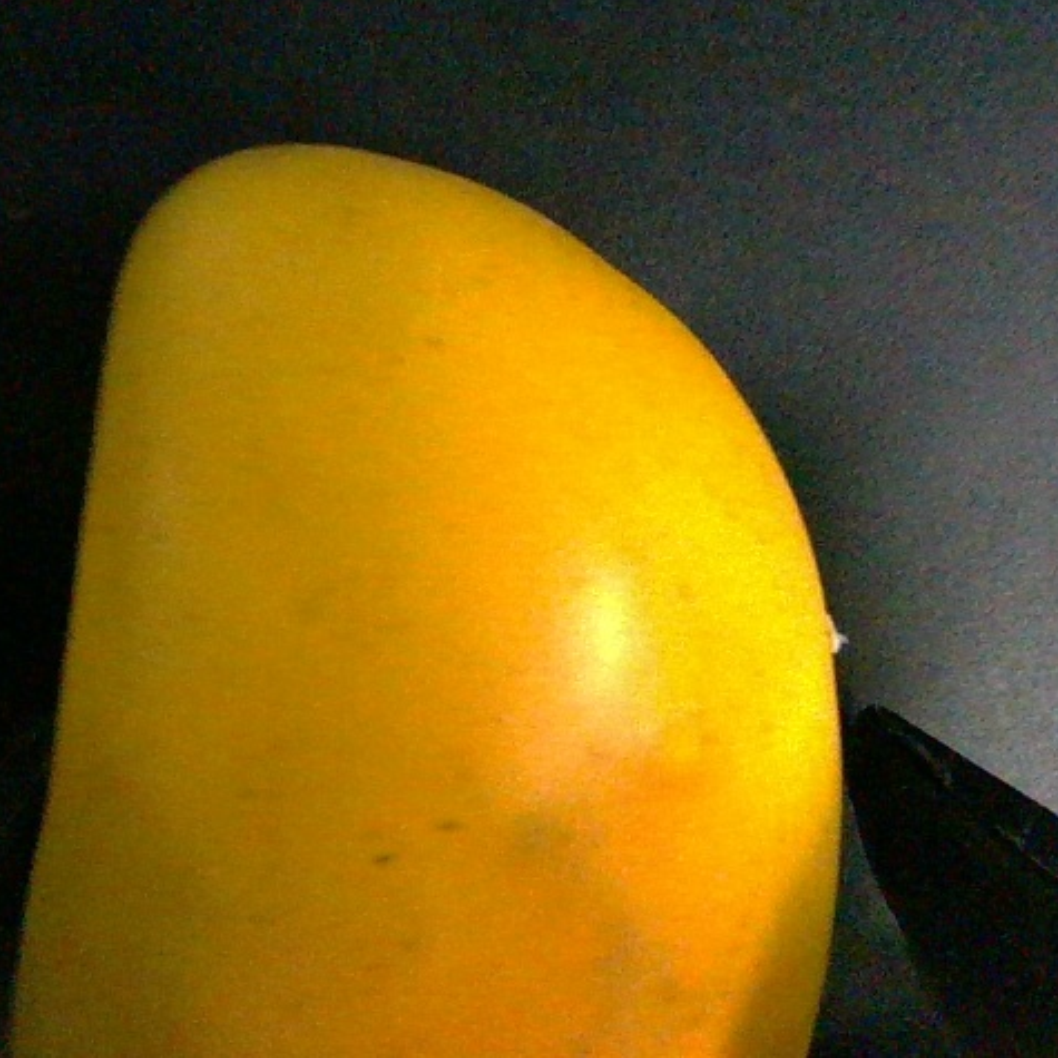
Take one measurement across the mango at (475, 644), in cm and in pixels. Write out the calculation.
Actual size: about 6.1 cm
Edges: (76, 589), (835, 694)
Size in pixels = sqrt((835 - 76)^2 + (694 - 589)^2) = 766 px
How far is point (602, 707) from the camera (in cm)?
6.0
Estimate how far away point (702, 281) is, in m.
0.10
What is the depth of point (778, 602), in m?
0.07
